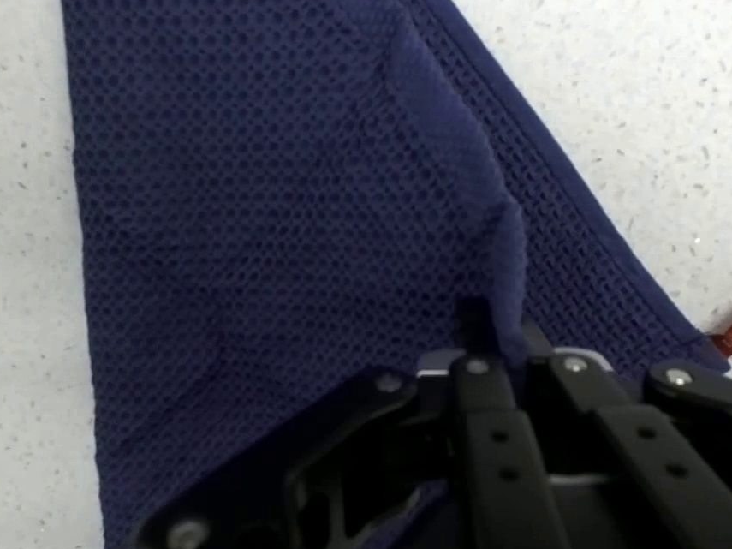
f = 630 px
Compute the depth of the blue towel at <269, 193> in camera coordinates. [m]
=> 0.205 meters
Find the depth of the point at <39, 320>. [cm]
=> 26.3 centimeters
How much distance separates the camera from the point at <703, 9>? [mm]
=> 200 millimeters
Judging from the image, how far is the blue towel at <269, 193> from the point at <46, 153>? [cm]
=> 10.2 centimeters
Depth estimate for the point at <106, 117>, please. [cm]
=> 21.6 centimeters
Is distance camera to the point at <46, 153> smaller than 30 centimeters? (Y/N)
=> Y
